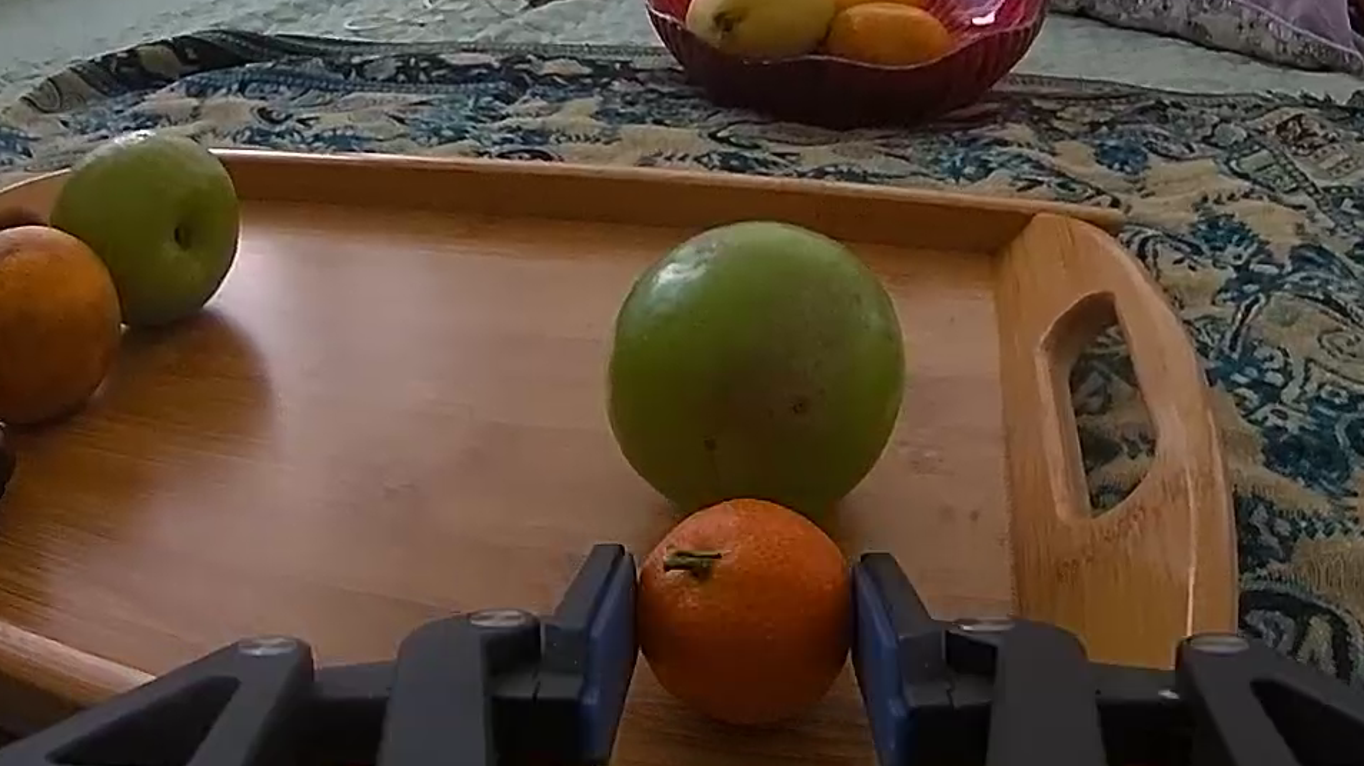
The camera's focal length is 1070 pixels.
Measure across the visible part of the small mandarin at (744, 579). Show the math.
Real size: about 3.0 cm
Edge pixels: (744, 499), (744, 725)
Size in pixels = 725 - 499 = 226 px
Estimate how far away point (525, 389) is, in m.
0.259
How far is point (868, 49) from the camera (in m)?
0.526
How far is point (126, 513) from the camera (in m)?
0.208
